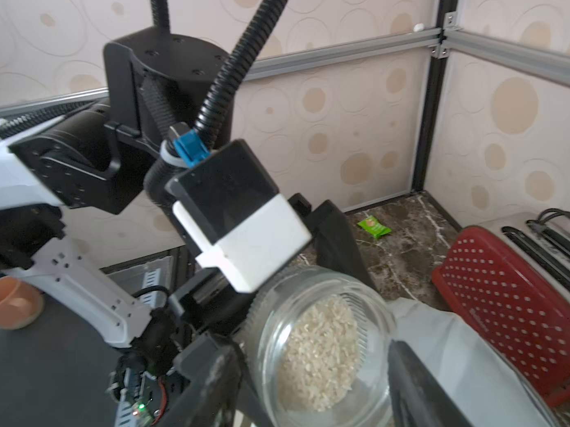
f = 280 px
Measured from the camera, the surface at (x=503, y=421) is 10.1 inches away.
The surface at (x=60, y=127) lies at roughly 8.4 inches from the camera.
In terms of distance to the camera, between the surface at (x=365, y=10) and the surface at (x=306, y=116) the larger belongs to the surface at (x=306, y=116).
